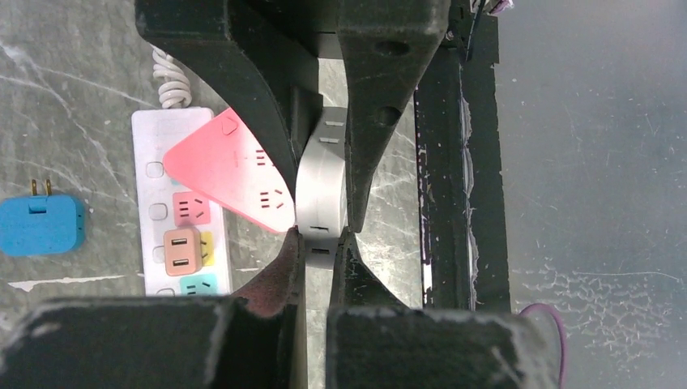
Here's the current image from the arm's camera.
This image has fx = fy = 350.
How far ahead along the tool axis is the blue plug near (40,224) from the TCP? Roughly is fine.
~11 cm
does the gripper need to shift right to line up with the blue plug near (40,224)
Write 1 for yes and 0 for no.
0
